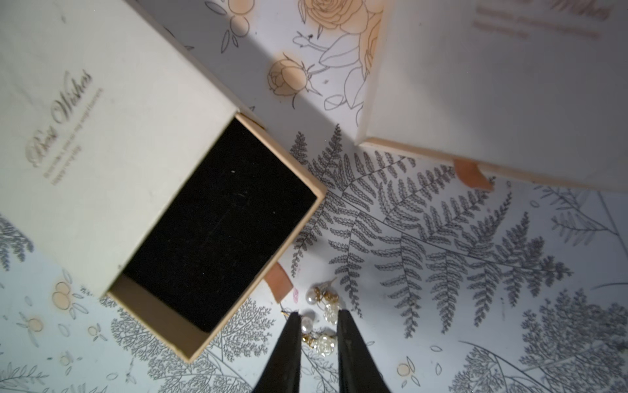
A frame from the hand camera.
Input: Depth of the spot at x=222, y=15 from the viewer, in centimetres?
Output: 10.6
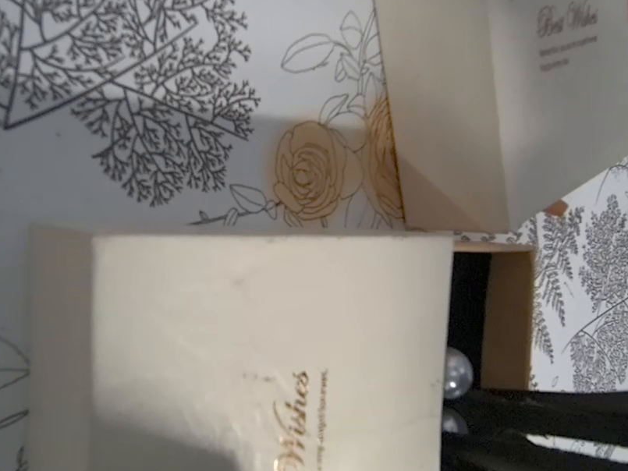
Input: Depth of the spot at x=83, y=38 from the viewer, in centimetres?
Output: 10.5
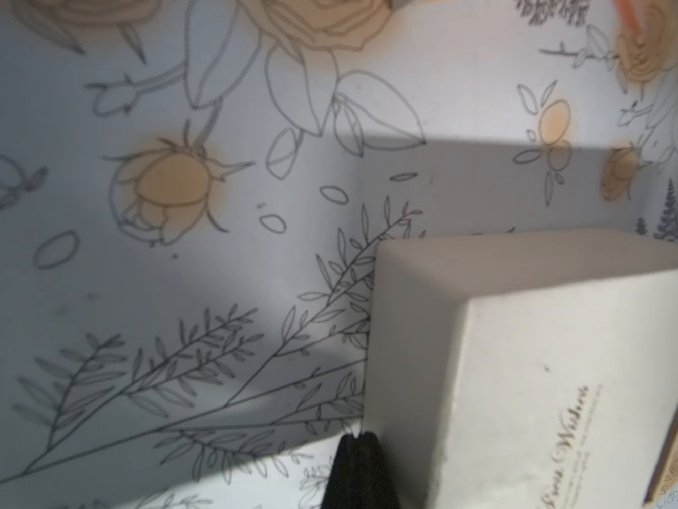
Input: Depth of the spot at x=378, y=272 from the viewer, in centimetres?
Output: 9.0
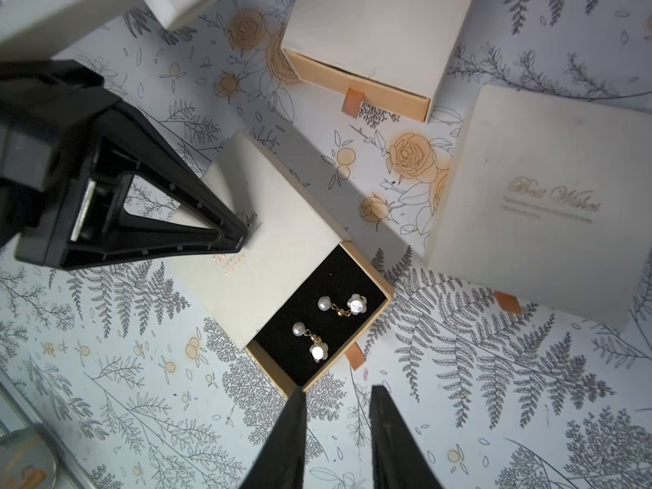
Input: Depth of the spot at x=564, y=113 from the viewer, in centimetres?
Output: 12.8
